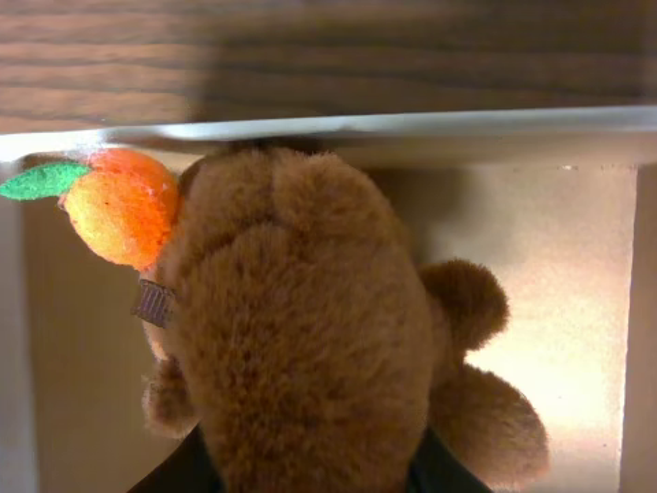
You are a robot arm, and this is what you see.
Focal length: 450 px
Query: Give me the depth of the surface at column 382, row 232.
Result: Estimated at 8 centimetres.
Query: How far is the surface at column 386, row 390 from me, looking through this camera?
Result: Estimated at 7 centimetres.
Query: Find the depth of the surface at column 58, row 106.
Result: 20 centimetres, roughly.
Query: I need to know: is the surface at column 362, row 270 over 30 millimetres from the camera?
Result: yep
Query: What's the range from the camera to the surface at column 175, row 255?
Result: Looks like 8 centimetres.
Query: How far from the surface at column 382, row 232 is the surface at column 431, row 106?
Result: Roughly 11 centimetres in a straight line.
